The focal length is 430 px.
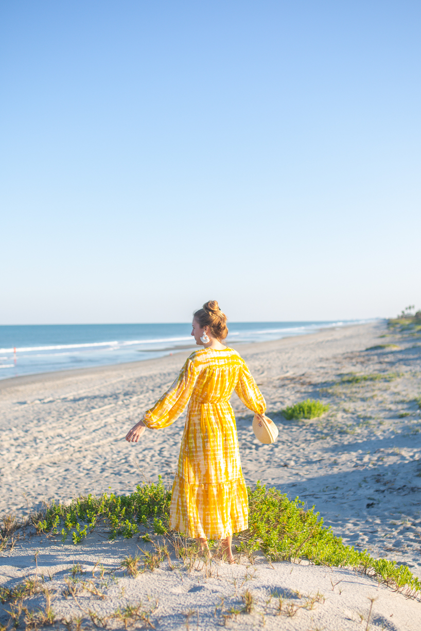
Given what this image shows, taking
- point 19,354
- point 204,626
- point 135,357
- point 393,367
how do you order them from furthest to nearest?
point 19,354, point 135,357, point 393,367, point 204,626

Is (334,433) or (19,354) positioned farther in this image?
(19,354)

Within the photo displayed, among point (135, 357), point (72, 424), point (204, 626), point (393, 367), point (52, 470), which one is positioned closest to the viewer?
point (204, 626)

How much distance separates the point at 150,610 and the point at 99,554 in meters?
1.15

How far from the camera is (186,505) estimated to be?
129 inches

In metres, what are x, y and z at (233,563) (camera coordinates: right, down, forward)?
(0.18, 1.90, 3.24)

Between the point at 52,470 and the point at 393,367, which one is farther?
the point at 393,367

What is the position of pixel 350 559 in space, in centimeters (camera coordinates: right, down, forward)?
(118, 206, 354)

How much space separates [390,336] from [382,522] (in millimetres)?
33872

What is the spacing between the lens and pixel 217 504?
328 centimetres

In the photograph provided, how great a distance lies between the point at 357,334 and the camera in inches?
1815

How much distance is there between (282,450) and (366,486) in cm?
208

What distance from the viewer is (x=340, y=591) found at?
2.86 metres

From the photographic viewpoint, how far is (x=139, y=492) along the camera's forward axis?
448cm

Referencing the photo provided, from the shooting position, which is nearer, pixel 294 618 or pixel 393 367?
pixel 294 618

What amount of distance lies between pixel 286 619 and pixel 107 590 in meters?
1.13

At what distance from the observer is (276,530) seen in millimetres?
3628

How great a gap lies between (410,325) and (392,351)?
2666 cm

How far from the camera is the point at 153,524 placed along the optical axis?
3.97 metres

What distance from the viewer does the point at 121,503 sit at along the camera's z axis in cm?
433

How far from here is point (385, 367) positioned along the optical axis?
53.4 ft

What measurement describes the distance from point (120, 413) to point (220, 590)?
9.40 metres

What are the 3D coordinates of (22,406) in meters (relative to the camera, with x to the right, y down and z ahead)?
(-5.84, 2.87, 13.52)
